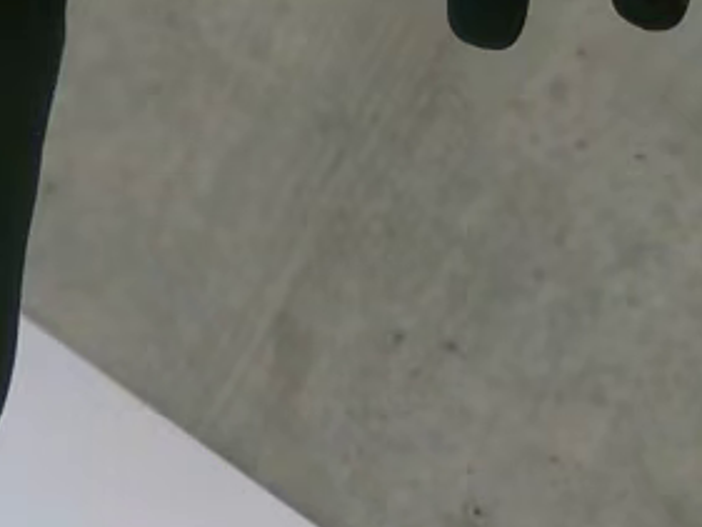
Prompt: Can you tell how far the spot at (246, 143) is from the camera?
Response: 0.746 m

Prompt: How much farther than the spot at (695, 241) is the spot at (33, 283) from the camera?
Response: 0.199 m

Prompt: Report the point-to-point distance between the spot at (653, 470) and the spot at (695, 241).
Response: 0.154 m

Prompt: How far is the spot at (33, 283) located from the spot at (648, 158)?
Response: 0.489 m

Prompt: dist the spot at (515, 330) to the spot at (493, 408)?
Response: 0.056 m

